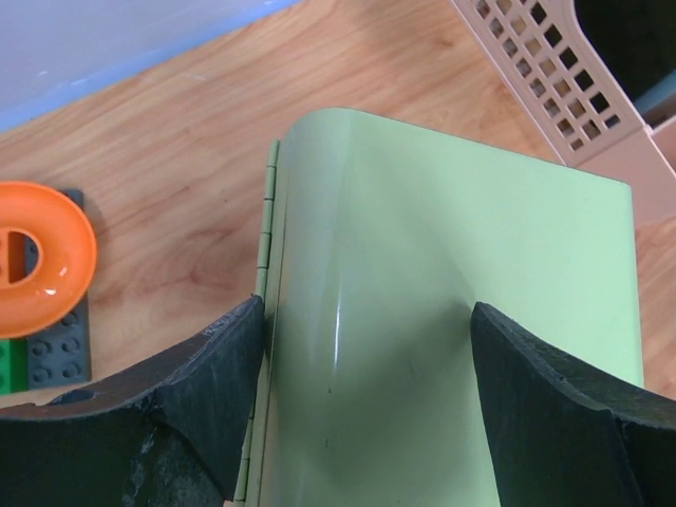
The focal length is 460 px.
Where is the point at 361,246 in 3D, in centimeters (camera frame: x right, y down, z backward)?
(0.8, -0.2, -14.3)

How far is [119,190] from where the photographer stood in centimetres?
33.1

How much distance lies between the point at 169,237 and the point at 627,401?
30.9 cm

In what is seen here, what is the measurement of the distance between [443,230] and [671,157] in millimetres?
352

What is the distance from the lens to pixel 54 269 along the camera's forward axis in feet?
0.944

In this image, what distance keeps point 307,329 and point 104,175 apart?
0.262 metres

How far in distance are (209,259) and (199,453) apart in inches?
9.88

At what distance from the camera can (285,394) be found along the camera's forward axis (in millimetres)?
132

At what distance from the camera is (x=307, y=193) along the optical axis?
0.146 meters

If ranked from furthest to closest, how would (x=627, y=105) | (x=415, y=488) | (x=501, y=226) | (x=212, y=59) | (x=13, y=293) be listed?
(x=212, y=59)
(x=627, y=105)
(x=13, y=293)
(x=501, y=226)
(x=415, y=488)

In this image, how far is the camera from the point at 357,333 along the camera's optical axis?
5.38 inches

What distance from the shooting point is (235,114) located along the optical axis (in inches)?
13.96

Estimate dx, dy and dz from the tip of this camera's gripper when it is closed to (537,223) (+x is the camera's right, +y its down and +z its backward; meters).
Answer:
(0.063, -0.030, -0.014)

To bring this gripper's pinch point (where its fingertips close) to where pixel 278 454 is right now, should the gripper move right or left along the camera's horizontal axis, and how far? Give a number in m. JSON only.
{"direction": "left", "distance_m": 0.027}

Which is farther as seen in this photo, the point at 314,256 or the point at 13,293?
the point at 13,293

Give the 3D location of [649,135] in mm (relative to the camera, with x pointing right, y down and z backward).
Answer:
(219, -83, -303)

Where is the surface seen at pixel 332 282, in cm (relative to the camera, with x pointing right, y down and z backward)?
(-0.2, 0.9, -13.8)

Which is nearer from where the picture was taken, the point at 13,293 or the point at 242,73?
the point at 13,293

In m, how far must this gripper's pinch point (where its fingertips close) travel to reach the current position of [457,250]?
0.036

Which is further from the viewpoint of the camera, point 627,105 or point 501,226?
point 627,105

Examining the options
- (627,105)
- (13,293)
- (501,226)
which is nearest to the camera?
(501,226)

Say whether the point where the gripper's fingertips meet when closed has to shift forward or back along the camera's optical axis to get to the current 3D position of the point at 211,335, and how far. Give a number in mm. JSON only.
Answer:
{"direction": "back", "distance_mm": 38}

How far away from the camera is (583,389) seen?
77 mm

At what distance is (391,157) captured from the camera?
0.152m

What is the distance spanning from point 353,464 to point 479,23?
1.268ft

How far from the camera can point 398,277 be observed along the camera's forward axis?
0.473 ft

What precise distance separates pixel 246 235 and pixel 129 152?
10.1 centimetres
